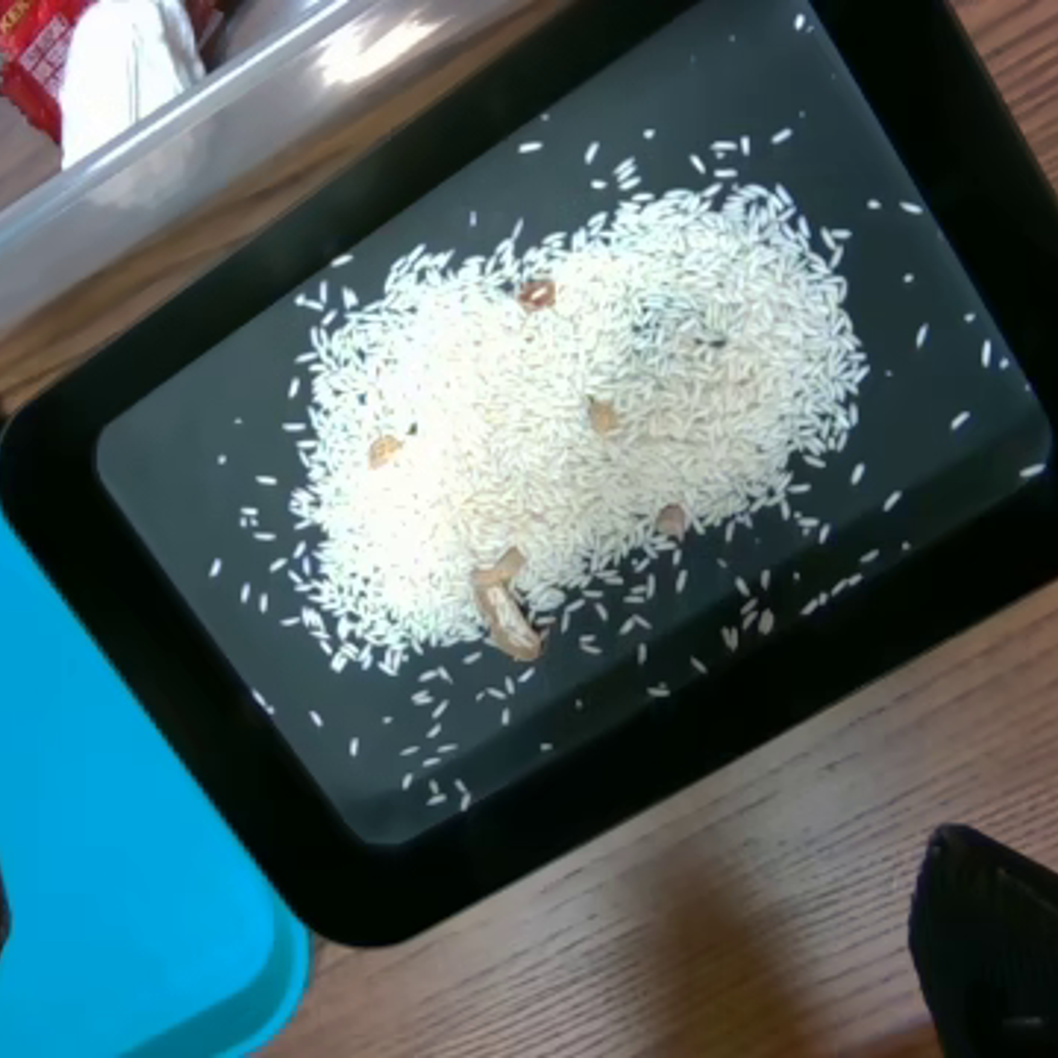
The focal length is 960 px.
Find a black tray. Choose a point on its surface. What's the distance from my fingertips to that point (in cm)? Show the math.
Where the fingertips would meet: pixel (451, 875), depth: about 9.5 cm
Black tray: pixel (1027, 486), depth: about 28.0 cm
Forward = object depth - fingertip depth = 28.0 - 9.5 = 18.5 cm
Right of the fingertips: about 17.0 cm
Down from the fingertips: about -4.6 cm
Total distance = sqrt(forward^2 + right^2 + down^2) = sqrt(18.5^2 + 17.0^2 + (-4.6)^2) = 25.5 cm
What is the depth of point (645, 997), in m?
0.325
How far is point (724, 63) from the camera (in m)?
0.265
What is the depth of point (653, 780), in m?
0.280
